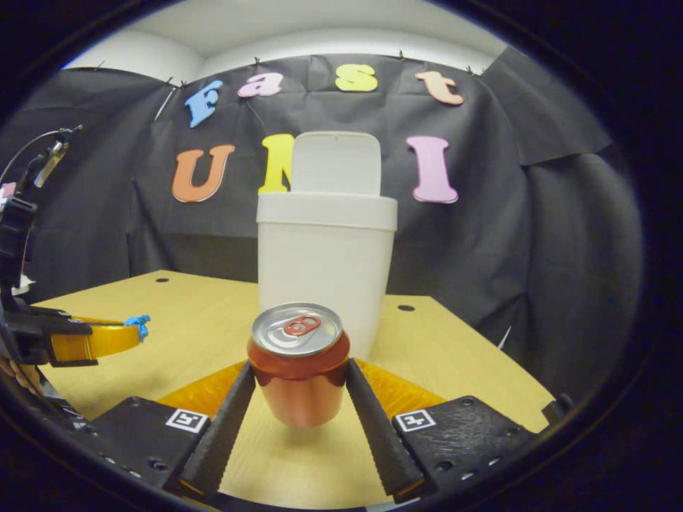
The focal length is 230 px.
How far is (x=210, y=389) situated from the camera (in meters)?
0.082

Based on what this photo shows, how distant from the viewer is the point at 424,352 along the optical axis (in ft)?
1.295

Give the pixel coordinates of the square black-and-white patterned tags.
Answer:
(186, 419)

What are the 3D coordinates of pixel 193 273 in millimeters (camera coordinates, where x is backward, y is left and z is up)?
(-818, 626, -83)

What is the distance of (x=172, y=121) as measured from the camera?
2.455 ft

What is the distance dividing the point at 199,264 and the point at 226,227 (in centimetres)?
21.9

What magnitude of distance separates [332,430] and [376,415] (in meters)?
0.200

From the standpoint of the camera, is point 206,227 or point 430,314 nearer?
point 430,314

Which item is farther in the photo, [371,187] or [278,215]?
[371,187]

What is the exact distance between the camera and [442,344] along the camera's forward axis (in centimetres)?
42.4

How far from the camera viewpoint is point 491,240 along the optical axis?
73.3cm

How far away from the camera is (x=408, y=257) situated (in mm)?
786

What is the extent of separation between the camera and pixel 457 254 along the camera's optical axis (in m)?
0.764

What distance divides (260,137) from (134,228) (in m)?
0.808

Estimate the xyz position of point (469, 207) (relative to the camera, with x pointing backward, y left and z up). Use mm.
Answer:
(-740, -494, 207)

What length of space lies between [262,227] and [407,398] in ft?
0.936

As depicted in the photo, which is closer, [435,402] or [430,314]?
[435,402]

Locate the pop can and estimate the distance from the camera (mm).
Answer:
[298,363], 102 mm

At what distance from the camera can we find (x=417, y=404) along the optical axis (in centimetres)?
7.9
